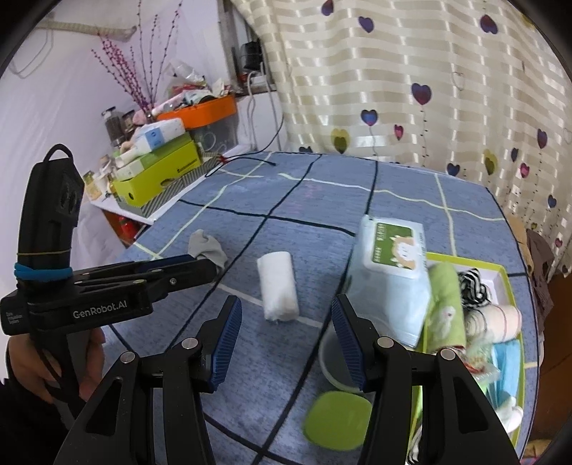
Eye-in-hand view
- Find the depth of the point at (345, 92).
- 0.468 m
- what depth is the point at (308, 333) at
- 0.233 m
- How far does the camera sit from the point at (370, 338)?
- 0.079 m
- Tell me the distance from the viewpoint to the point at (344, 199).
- 0.414 m
